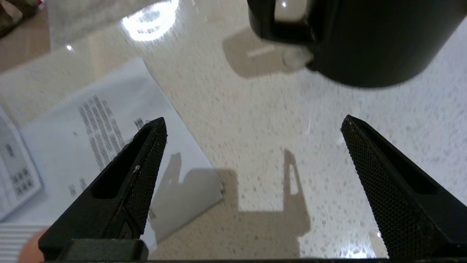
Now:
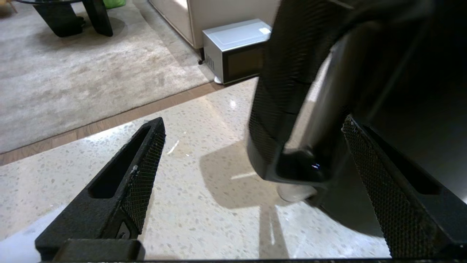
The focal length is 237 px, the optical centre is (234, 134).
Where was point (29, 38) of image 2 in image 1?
out of view
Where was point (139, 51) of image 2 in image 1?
out of view
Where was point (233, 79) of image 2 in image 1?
out of view
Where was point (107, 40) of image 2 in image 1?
out of view
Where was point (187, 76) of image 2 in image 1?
out of view
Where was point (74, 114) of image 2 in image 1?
hidden
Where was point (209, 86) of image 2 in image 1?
out of view
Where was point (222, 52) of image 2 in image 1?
out of view
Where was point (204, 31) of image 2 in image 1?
out of view
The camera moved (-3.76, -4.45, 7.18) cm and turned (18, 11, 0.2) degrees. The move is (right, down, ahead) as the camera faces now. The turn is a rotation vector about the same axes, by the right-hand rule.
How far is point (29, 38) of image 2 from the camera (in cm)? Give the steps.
In image 1: out of view, so can't triangulate
Depth by eye ≈ 226.6 cm
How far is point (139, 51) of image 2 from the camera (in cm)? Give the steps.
In image 1: out of view, so can't triangulate
Depth by eye ≈ 202.8 cm
